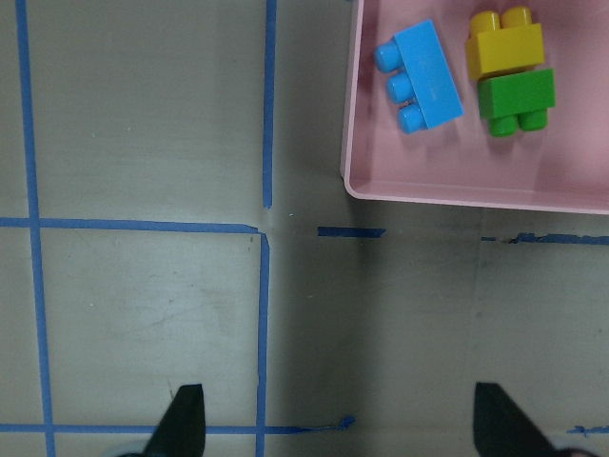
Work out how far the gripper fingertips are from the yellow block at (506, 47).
38.9cm
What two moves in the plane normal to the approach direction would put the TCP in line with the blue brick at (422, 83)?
Right by 9.5cm, up by 16.7cm
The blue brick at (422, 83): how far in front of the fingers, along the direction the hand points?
28.4cm
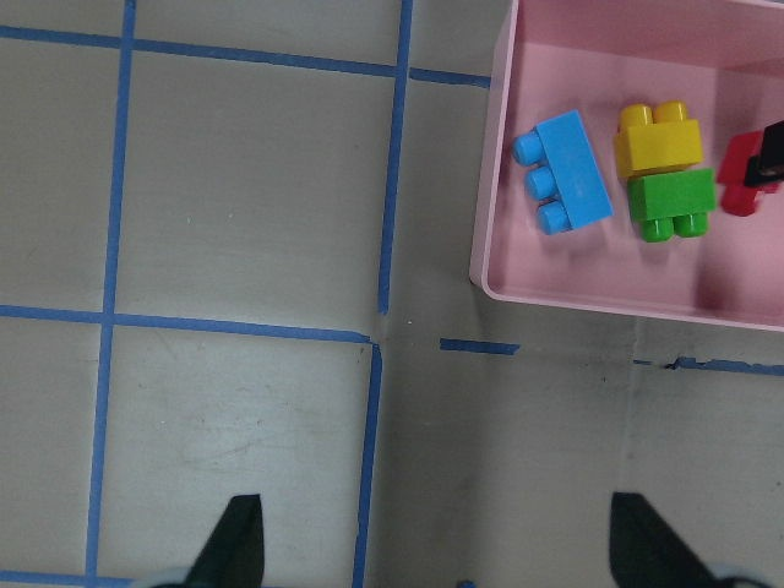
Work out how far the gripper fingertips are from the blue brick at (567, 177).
38.6cm
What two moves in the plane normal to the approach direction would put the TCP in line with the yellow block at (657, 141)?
Right by 20.9cm, up by 15.2cm
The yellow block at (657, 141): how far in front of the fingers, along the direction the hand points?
34.7cm
